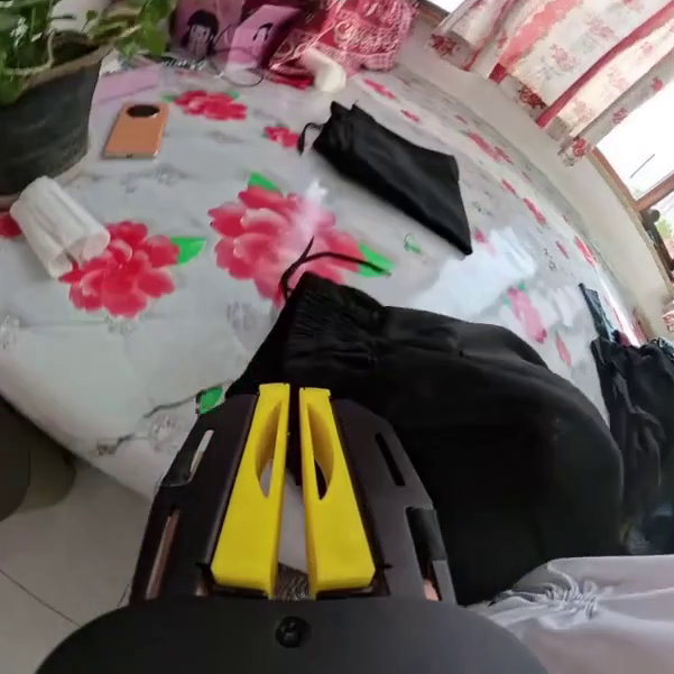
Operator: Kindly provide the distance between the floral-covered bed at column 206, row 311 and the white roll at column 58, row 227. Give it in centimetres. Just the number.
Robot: 20.3
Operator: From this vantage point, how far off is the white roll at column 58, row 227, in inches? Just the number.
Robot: 10.0
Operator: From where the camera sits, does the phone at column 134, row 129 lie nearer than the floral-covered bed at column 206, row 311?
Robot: no
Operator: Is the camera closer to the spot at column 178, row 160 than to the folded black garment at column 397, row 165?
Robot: yes
